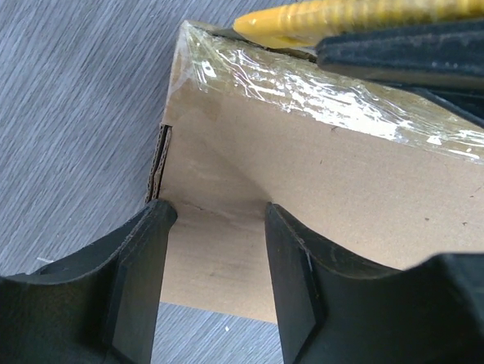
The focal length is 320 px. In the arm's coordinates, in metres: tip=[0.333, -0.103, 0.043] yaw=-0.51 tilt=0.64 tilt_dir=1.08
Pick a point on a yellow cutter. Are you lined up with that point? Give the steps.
Yellow cutter: at (304, 16)
Where the gripper would land if lowered vertically: (216, 208)
Offset right in the image ~ 0.026 m
Offset up in the image ~ 0.073 m
Image right, in the arm's axes = (cos(yaw), sin(yaw)) = (cos(-0.51), sin(-0.51)) = (0.873, -0.488)
Image up, in the arm's axes = (-sin(yaw), cos(yaw)) = (0.488, 0.873)
Move = offset right * image right + offset up * image up = 0.026 * (0.873, -0.488) + 0.073 * (0.488, 0.873) = (0.058, 0.051) m
Target = tip + move = (0.333, -0.103) + (0.058, 0.051) = (0.391, -0.052) m
Distance to move = sqrt(0.058**2 + 0.051**2) = 0.077 m
Lined up (within 0.02 m)? 0.077 >= 0.02, so no
